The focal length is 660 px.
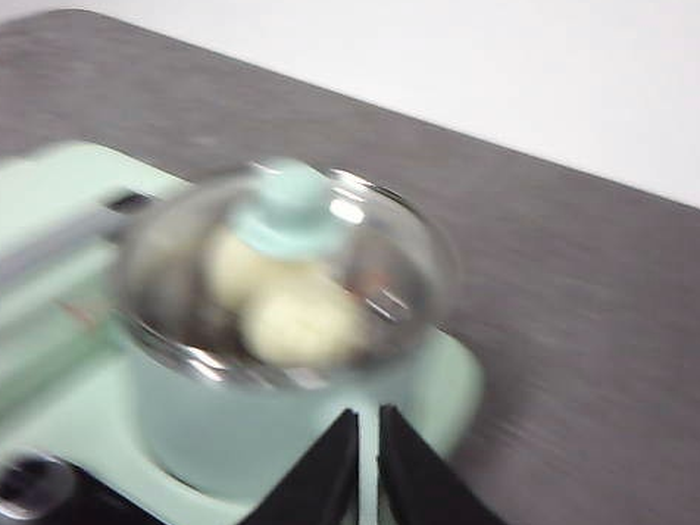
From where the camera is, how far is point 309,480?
0.092 meters

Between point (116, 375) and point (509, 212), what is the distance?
402 mm

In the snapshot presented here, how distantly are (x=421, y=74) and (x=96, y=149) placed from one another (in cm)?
40.1

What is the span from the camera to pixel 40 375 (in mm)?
332

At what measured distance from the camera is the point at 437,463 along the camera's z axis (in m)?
0.097

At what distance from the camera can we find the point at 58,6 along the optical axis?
3.323 feet

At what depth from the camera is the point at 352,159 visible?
686 millimetres

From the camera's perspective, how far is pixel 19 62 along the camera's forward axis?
0.808 metres

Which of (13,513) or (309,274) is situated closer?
(13,513)

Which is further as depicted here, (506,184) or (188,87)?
(188,87)

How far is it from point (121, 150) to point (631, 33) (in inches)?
19.71

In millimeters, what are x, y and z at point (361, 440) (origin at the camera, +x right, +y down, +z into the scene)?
(5, 73, 272)

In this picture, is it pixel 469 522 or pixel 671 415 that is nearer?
pixel 469 522

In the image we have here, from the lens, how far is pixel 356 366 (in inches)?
10.22

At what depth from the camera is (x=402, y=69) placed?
0.765 metres

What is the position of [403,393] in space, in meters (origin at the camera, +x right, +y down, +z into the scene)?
(0.024, 0.058, 0.291)

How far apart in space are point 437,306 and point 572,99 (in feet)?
1.545
